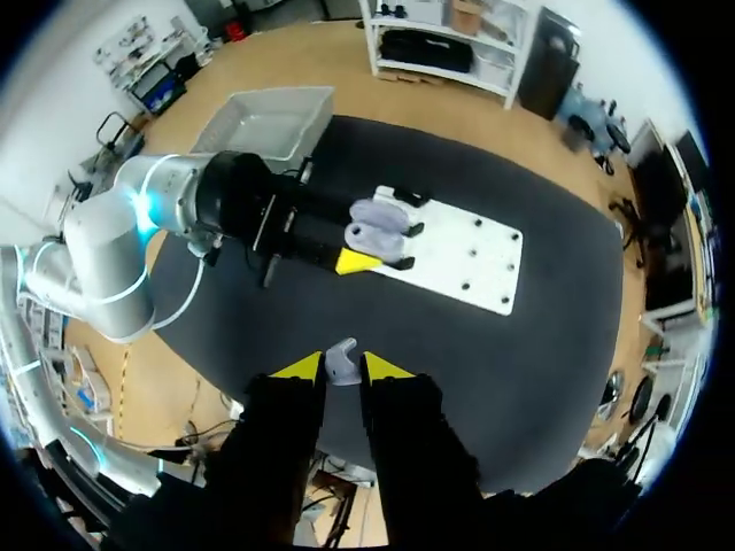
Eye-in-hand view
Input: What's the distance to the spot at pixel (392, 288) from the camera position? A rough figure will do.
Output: 398 mm
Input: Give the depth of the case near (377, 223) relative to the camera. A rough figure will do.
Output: 201 mm
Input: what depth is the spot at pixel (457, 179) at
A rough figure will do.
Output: 432 mm
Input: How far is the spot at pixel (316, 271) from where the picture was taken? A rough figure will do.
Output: 424 mm
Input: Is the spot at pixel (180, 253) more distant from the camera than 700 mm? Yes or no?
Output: No
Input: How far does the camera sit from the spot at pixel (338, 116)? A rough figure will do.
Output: 522 mm
